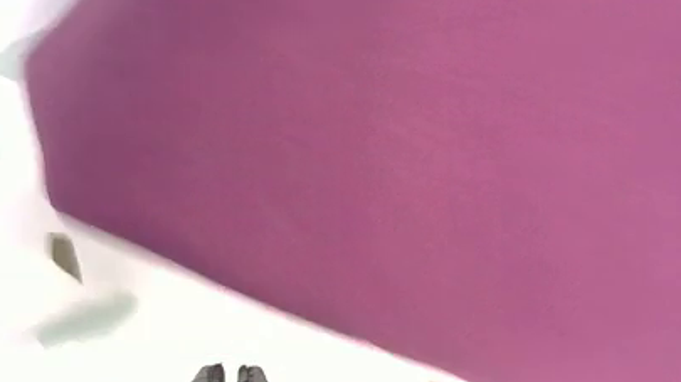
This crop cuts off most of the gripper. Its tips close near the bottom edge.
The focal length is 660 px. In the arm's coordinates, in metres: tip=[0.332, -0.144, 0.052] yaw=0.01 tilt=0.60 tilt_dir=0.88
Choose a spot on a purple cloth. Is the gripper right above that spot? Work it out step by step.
Purple cloth: at (458, 108)
Where the gripper would land: (179, 300)
Gap right in the picture ≈ 0.068 m
Gap up in the picture ≈ 0.052 m
Picture right, in the arm's axes = (cos(yaw), sin(yaw)) = (cos(0.01), sin(0.01)) = (1.000, 0.010)
Picture up, in the arm's axes = (-sin(yaw), cos(yaw)) = (-0.010, 1.000)
Move = gap right * picture right + gap up * picture up = 0.068 * (1.000, 0.010) + 0.052 * (-0.010, 1.000) = (0.067, 0.053) m
Target = tip + move = (0.332, -0.144) + (0.067, 0.053) = (0.399, -0.091) m
Length of the move = sqrt(0.067^2 + 0.053^2) = 0.085 m
Lined up (within 0.02 m)? 0.085 >= 0.02, so no
